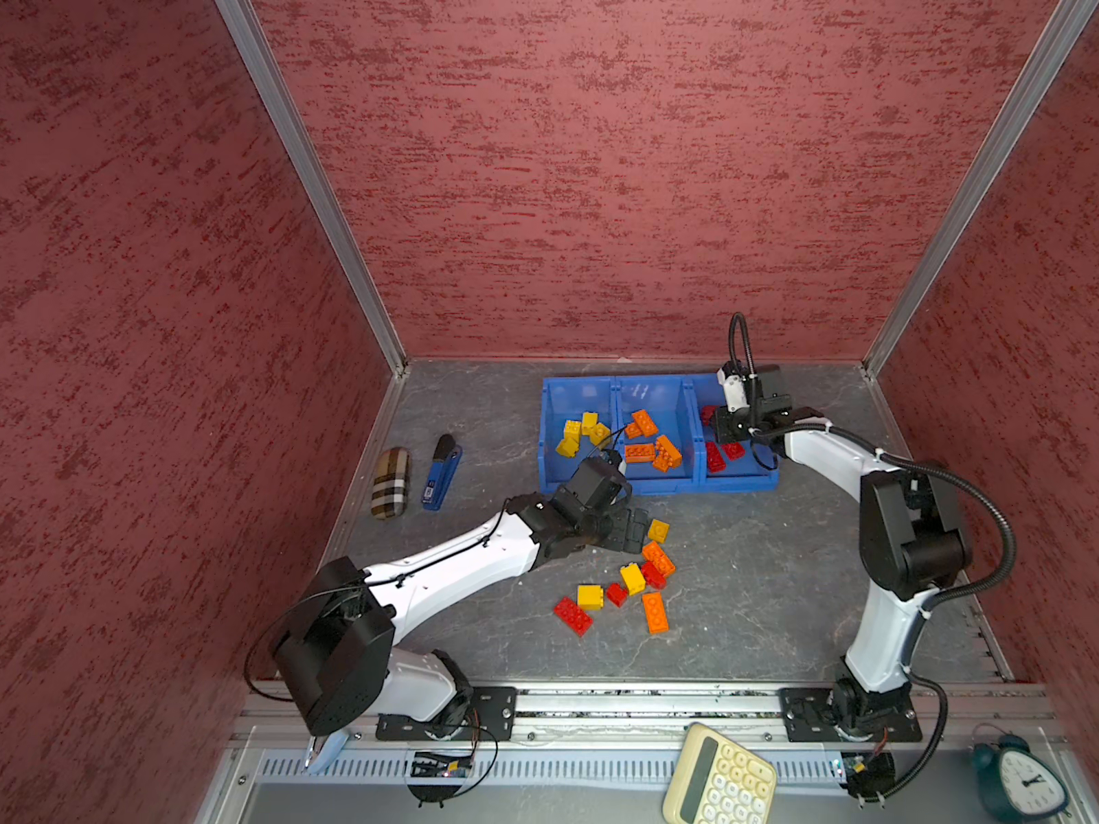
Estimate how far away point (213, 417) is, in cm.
69.9
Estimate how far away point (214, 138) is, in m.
0.70
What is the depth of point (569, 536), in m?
0.61
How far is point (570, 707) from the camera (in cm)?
77.2
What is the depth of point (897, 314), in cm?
112.5
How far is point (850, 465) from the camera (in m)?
0.59
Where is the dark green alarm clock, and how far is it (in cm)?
(1016, 783), 67.5 cm
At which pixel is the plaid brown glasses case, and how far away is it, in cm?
(392, 469), 100.1 cm
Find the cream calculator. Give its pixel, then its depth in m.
(716, 778), 0.692 m
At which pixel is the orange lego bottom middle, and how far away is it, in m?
(654, 607), 0.857 m
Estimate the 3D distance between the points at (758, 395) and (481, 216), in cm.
63.0
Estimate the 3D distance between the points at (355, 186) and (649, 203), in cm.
55.2
